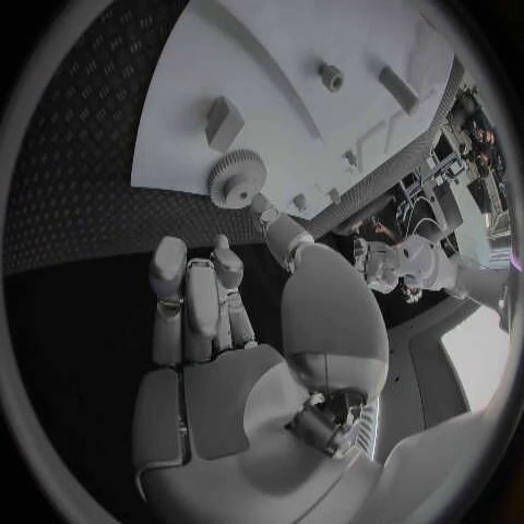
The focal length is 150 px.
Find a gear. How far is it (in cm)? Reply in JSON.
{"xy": [231, 178], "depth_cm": 12.5}
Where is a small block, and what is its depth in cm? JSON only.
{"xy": [223, 121], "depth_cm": 6.6}
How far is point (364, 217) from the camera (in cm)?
123.6
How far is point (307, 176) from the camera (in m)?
0.199
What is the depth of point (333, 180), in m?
0.241
